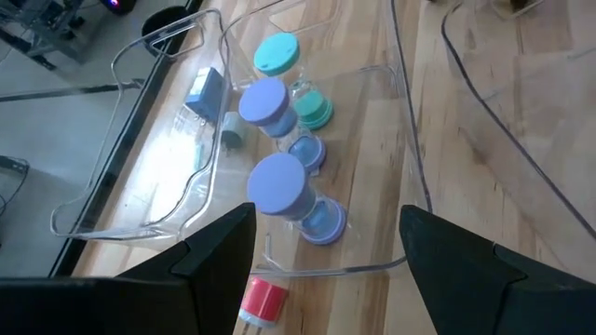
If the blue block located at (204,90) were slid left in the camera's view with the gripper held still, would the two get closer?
No.

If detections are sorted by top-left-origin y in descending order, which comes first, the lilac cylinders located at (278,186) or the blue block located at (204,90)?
The lilac cylinders.

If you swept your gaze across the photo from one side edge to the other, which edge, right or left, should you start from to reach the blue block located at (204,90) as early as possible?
Left.

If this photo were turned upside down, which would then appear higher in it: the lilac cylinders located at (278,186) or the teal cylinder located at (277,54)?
The lilac cylinders.

